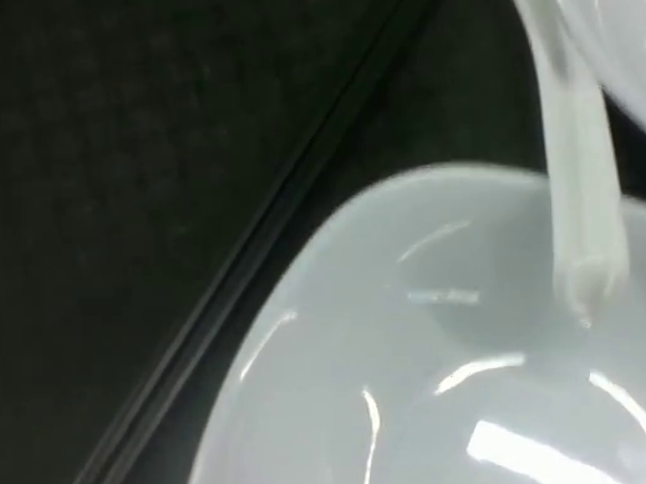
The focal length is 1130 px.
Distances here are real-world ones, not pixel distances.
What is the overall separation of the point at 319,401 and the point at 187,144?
78 mm

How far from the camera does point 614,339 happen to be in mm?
246

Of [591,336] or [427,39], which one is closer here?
[591,336]

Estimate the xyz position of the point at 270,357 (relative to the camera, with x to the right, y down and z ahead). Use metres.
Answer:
(-0.011, 0.025, 0.241)

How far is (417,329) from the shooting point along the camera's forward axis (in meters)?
0.253

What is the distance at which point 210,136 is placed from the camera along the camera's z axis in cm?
28.6

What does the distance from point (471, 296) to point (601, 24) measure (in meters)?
0.070

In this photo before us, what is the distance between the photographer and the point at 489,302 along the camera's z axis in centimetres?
25.2

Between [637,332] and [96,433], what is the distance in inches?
4.83

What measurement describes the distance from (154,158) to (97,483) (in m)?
0.081

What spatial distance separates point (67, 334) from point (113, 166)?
45mm

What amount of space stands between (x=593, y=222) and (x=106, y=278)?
11.6cm

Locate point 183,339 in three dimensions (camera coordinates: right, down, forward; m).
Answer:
(-0.032, 0.023, 0.263)

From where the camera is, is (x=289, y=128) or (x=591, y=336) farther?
(x=289, y=128)

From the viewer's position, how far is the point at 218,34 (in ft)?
0.982

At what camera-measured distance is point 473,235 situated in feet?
0.813

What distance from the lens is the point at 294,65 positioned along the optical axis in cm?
29.3

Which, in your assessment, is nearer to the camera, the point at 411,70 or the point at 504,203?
the point at 504,203

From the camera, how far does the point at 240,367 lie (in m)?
0.236

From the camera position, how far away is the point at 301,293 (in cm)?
24.6

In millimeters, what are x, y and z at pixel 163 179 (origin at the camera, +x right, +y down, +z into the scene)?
(-39, -15, 282)
